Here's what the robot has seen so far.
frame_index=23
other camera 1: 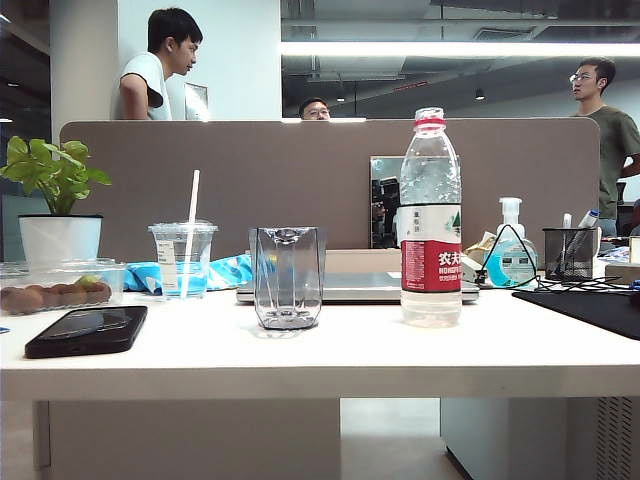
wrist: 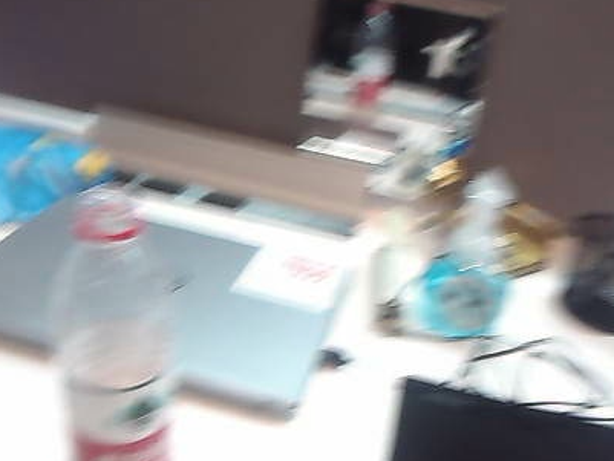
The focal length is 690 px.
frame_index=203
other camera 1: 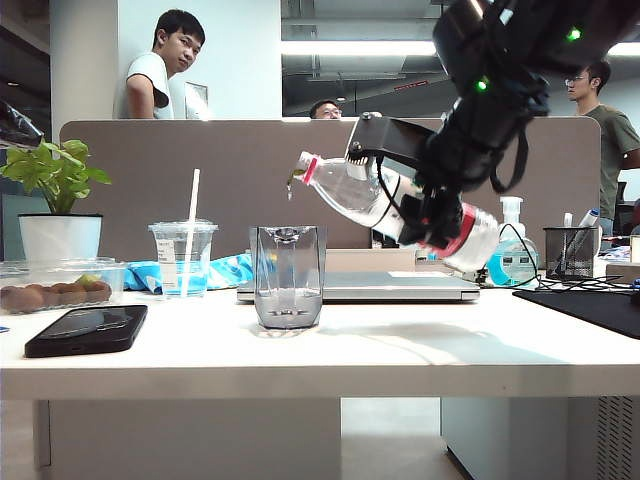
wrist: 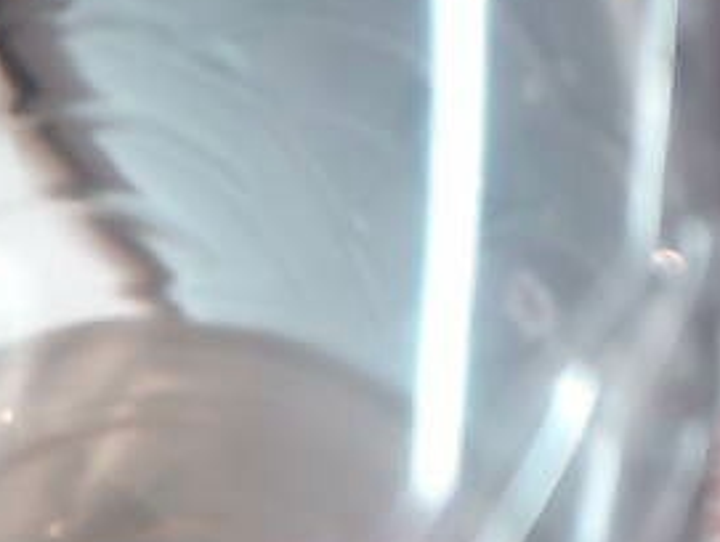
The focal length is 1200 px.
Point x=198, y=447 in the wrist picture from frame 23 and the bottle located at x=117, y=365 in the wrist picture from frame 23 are 16.3 cm apart.
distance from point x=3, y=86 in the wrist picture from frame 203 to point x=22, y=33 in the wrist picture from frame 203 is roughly 1.2 cm
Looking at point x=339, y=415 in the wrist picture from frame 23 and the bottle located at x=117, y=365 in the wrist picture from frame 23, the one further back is point x=339, y=415 in the wrist picture from frame 23.
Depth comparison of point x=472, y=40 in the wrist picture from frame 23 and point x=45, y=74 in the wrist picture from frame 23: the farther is point x=45, y=74 in the wrist picture from frame 23.
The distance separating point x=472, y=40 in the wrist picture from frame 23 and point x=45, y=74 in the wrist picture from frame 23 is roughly 56.6 cm.
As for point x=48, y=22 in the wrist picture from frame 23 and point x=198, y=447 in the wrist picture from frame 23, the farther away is point x=48, y=22 in the wrist picture from frame 23.
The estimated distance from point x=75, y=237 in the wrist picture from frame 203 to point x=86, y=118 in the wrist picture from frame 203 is 2.4 cm.
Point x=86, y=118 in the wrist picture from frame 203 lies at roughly 23.7 cm from the camera.
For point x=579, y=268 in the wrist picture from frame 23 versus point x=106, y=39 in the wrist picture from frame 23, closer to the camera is point x=579, y=268 in the wrist picture from frame 23.
